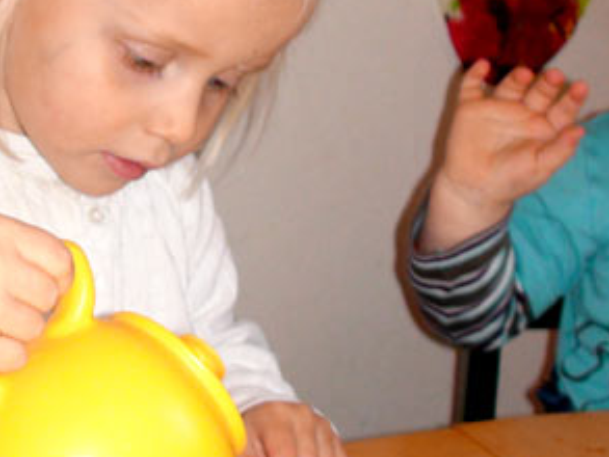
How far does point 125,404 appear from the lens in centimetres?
51

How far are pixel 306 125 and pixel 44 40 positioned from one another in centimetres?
85

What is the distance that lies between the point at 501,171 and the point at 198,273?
12.4 inches

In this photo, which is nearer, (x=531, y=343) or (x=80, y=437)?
(x=80, y=437)

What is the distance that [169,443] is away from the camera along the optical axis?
1.70ft

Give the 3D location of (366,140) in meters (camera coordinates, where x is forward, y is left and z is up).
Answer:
(1.76, -0.09, 0.14)

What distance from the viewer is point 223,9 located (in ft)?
2.69

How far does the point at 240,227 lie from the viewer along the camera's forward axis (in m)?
1.62

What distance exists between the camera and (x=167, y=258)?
1072 millimetres

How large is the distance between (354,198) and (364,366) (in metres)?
0.29

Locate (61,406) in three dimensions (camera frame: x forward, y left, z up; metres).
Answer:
(0.50, 0.11, -0.08)

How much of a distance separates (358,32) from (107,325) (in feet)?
3.98

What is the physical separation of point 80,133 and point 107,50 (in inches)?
3.0

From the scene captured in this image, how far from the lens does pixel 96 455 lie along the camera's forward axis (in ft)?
1.64

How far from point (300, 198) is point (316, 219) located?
5cm

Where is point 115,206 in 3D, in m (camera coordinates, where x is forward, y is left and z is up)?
(1.04, 0.18, 0.02)

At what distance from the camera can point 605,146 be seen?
1.40 meters

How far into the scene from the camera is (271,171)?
163 centimetres

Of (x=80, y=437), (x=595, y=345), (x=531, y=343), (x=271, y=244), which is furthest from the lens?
(x=531, y=343)

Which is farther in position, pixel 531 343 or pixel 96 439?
pixel 531 343

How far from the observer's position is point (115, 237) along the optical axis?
103cm

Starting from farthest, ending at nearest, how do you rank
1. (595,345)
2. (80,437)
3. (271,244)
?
(271,244) > (595,345) > (80,437)

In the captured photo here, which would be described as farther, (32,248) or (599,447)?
(599,447)
